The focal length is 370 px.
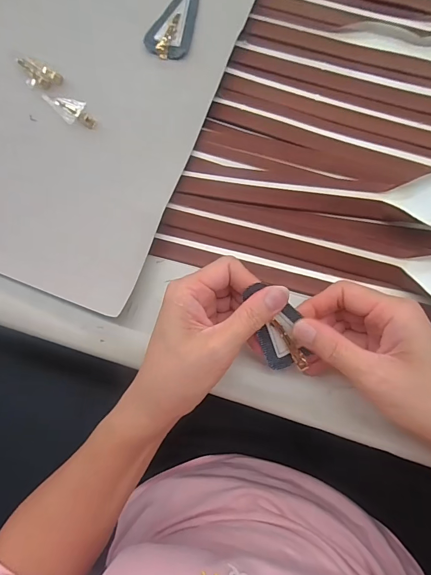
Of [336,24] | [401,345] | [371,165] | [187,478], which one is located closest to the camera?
[401,345]

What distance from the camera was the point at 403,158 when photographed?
30.7cm

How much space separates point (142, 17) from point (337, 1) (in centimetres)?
17.8

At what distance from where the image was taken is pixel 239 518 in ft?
1.132

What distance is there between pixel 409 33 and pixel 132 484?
1.445 ft

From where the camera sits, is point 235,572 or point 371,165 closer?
point 235,572

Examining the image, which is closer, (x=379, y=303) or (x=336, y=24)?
(x=379, y=303)

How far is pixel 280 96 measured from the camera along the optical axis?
1.098 feet

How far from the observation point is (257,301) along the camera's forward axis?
9.68 inches

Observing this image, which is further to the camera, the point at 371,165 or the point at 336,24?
the point at 336,24

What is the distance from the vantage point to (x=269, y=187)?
0.319 meters

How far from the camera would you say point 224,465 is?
404 mm

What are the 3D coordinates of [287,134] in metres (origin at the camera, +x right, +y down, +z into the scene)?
(0.063, -0.132, 0.327)

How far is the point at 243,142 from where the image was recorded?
1.072 ft

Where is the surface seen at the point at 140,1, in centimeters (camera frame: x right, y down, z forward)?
(-7.1, -26.8, 35.9)

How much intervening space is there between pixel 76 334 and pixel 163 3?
0.315 meters

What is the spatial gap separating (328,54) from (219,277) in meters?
0.236

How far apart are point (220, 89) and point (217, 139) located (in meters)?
0.047

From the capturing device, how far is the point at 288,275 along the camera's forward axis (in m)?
0.303

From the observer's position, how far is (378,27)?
33.2 centimetres

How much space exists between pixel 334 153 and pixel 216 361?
0.680 feet

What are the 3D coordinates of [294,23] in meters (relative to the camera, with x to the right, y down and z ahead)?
(0.071, -0.236, 0.343)

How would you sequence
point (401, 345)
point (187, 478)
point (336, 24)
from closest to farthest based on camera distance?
point (401, 345), point (336, 24), point (187, 478)
